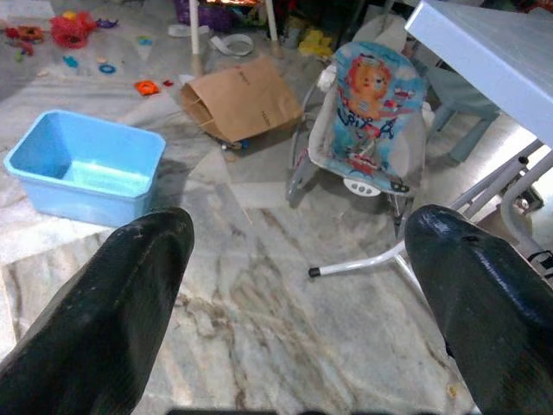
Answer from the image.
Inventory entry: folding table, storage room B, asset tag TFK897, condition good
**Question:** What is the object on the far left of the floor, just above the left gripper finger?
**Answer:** A light blue plastic tub

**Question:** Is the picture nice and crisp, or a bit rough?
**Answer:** It's a bit rough, looking soft and grainy.

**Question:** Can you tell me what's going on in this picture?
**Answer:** Two dark gripper fingers reach over a marble-patterned floor scattered with household things, including a plastic tub, a brown cardboard or paper container, a baby seat, a table and colourful toys.

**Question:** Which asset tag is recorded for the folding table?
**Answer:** The folding table's asset tag is TFK897.

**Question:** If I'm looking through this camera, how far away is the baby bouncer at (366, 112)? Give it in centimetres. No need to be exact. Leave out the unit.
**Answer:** 123

